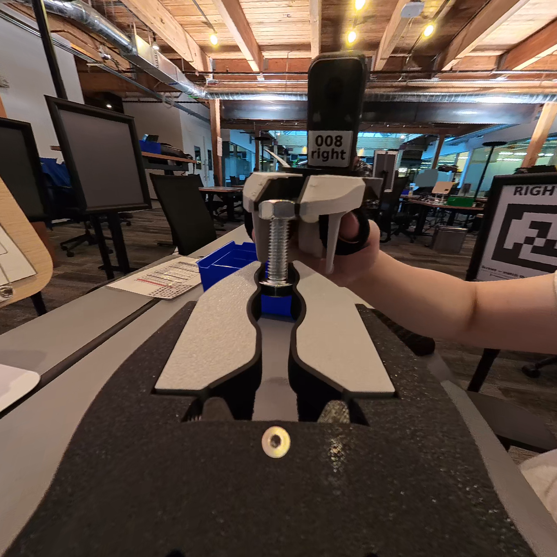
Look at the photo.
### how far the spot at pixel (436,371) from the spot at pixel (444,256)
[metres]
4.040 meters

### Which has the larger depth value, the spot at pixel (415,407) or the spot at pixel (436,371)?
The spot at pixel (436,371)

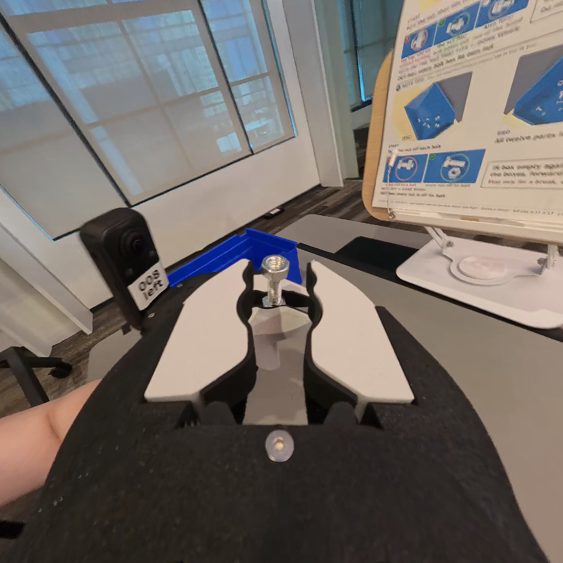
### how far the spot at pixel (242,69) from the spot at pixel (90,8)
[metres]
1.334 meters

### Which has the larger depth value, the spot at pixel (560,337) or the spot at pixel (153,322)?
The spot at pixel (560,337)

